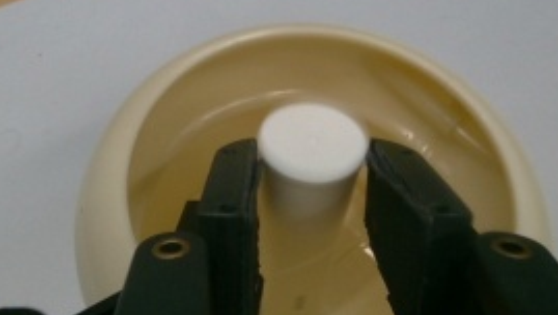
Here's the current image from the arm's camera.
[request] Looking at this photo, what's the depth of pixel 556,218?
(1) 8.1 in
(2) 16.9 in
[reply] 1
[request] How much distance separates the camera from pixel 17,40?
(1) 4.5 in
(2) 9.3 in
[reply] 2
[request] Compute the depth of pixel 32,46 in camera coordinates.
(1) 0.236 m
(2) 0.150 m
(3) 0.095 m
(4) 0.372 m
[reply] 1
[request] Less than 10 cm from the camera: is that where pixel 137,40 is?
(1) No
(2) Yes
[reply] 1
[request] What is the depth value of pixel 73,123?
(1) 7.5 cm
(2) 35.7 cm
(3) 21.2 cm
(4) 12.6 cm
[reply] 3
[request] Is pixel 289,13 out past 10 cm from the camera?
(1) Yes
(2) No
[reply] 1
